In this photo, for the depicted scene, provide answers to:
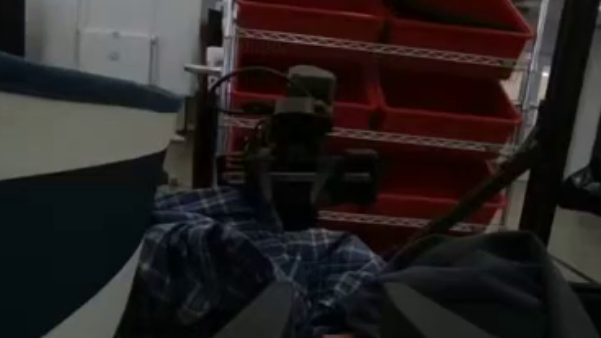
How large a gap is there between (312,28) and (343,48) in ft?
0.490

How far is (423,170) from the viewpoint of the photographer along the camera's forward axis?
91.58 inches

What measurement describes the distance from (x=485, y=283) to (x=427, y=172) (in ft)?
6.617

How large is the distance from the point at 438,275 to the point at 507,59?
2.125 metres

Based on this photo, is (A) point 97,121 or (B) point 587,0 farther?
(B) point 587,0

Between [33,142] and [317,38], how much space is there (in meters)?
2.124

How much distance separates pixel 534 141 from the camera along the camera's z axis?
74.2cm

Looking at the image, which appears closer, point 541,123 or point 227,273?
point 227,273

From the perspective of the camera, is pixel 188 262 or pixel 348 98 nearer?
pixel 188 262

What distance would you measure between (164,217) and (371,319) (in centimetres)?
25.1

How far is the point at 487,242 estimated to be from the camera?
1.304 feet

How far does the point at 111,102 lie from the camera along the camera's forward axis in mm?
216

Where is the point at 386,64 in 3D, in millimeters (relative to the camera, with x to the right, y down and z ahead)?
(360, -435, 2282)

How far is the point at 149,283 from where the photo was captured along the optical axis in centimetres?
49.0

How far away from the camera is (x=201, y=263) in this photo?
482 millimetres

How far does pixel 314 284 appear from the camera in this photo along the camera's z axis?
64.2cm

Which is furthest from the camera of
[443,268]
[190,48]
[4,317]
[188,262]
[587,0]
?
[190,48]

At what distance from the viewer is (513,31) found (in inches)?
88.31

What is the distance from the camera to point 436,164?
91.65 inches

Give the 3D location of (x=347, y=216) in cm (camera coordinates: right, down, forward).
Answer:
(18.8, 19.6, 215.3)

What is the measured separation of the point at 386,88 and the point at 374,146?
0.911 ft

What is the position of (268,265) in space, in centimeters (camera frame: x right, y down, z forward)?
(-3.0, 9.1, 49.2)

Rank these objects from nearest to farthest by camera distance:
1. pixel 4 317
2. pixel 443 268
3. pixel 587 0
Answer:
pixel 4 317
pixel 443 268
pixel 587 0
